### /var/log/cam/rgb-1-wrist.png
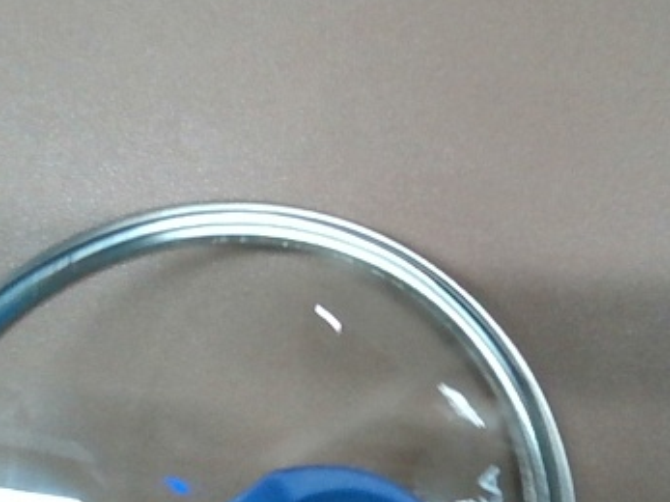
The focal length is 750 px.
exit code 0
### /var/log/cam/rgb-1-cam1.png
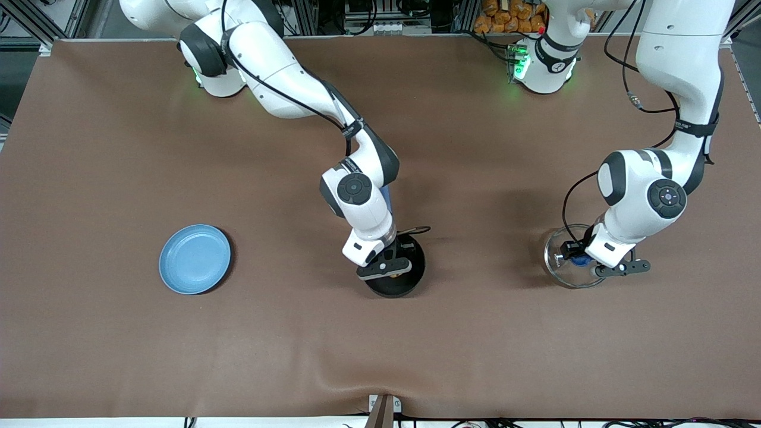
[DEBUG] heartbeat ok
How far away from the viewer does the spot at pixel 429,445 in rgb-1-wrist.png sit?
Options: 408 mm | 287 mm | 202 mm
202 mm
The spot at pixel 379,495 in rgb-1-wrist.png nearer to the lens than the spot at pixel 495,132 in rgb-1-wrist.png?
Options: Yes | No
Yes
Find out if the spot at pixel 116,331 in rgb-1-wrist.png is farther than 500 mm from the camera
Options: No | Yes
No
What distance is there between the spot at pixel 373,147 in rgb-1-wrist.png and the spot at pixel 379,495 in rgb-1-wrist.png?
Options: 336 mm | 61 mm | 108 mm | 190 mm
108 mm
